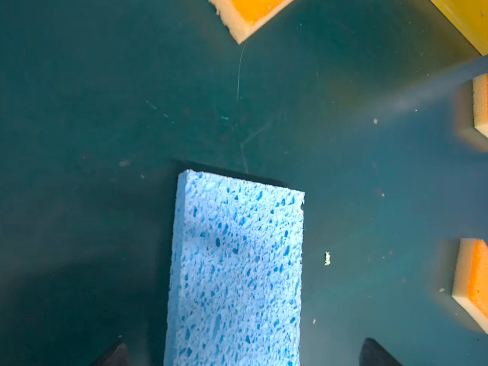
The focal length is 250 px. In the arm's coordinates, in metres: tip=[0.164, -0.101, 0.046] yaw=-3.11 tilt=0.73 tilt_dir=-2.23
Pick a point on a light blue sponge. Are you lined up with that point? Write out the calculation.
Light blue sponge: pixel (236, 256)
Spot straight below the gripper: (212, 327)
Error right in the picture ≈ 0.014 m
Error up in the picture ≈ 0.031 m
Picture right, in the arm's axes = (cos(yaw), sin(yaw)) = (cos(-3.11), sin(-3.11)) = (-1.000, -0.032)
Picture up, in the arm's axes = (-sin(yaw), cos(yaw)) = (0.032, -1.000)
Move = error right * picture right + error up * picture up = 0.014 * (-1.000, -0.032) + 0.031 * (0.032, -1.000) = (-0.013, -0.031) m
Target = tip + move = (0.164, -0.101) + (-0.013, -0.031) = (0.151, -0.132) m
Distance to move = sqrt((-0.013)^2 + (-0.031)^2) = 0.034 m
Lined up (within 0.02 m)? 0.034 >= 0.02, so no
